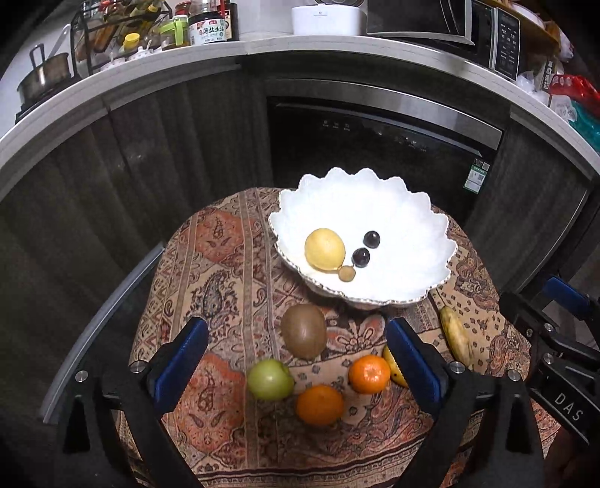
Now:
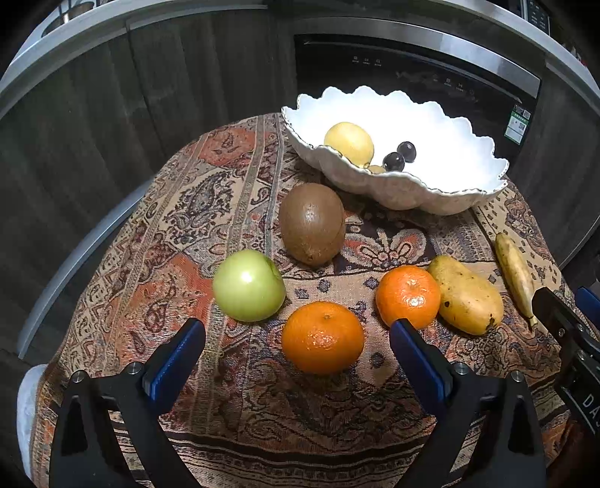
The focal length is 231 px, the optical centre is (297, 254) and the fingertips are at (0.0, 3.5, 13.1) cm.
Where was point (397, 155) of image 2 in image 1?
[364, 251]
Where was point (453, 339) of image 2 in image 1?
[403, 391]
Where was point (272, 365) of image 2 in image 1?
[292, 421]
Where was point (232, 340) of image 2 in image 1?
[264, 410]
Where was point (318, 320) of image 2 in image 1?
[316, 399]
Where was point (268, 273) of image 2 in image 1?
[282, 373]
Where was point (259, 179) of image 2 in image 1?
[255, 279]
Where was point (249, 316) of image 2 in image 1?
[272, 397]
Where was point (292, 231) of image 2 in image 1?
[292, 342]
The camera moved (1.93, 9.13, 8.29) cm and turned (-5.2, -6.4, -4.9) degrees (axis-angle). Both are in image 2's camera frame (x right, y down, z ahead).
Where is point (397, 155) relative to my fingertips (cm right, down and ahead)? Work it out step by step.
Match in image 1: (364, 251)
Lens distortion: too large to triangulate
Estimated depth ≈ 23.2 cm
Right of the camera ≈ 11.6 cm
Down from the camera ≈ -11.4 cm
From the fingertips = (right, down, depth) - fingertips = (11.6, -11.4, 23.2) - (0.0, 3.5, 13.1) = (11.6, -14.9, 10.1) cm
Is that point where the fingertips would close? no
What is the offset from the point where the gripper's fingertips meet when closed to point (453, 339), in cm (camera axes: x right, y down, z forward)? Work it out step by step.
Match in image 1: (403, 391)
Lens distortion: too large to triangulate
Estimated depth ≈ 13.8 cm
Right of the camera ≈ 12.0 cm
Down from the camera ≈ 6.5 cm
From the fingertips = (right, down, depth) - fingertips = (12.0, 6.5, 13.8) - (0.0, 3.5, 13.1) = (12.0, 3.0, 0.7) cm
Is that point where the fingertips would close? no
